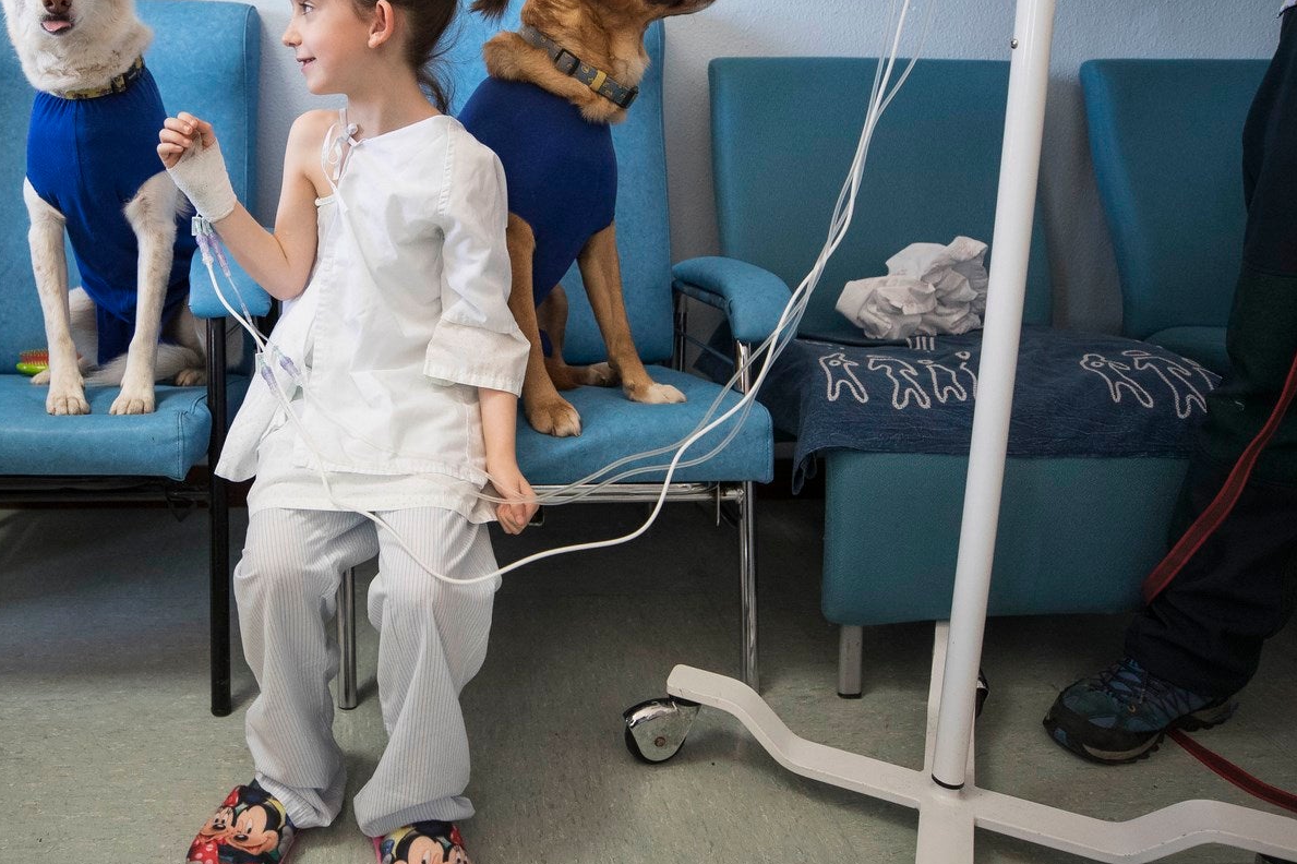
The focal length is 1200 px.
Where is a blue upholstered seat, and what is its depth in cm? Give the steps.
Position in the image: (899, 210)
Edges: (799, 59), (1025, 612)
Size in pixels = √((1025 - 799)² + (612 - 59)²) = 597 px
Actual size ≈ 96.7 cm
Depth = focal length × actual size / size in pixels = 1200 × 96.7 / 597 = 194.4 cm
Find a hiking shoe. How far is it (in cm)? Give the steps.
Position in the image: (1128, 712)
Edges: (1046, 721), (1233, 704)
Size in pixels = √((1233 - 1046)² + (721 - 704)²) = 188 px
Actual size ≈ 22.7 cm
Depth = focal length × actual size / size in pixels = 1200 × 22.7 / 188 = 144.9 cm
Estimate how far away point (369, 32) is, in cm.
130.0
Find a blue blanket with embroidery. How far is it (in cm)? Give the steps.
Position in the image: (946, 390)
Edges: (728, 364), (1201, 398)
Size in pixels = √((1201 - 728)² + (398 - 364)²) = 474 px
Actual size ≈ 59.6 cm
Depth = focal length × actual size / size in pixels = 1200 × 59.6 / 474 = 150.9 cm
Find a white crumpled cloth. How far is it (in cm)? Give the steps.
Position in the image: (921, 291)
Edges: (841, 314), (985, 273)
Size in pixels = √((985 - 841)² + (314 - 273)²) = 150 px
Actual size ≈ 22.3 cm
Depth = focal length × actual size / size in pixels = 1200 × 22.3 / 150 = 178.4 cm
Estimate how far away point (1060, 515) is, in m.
1.51
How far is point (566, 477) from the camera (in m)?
1.41
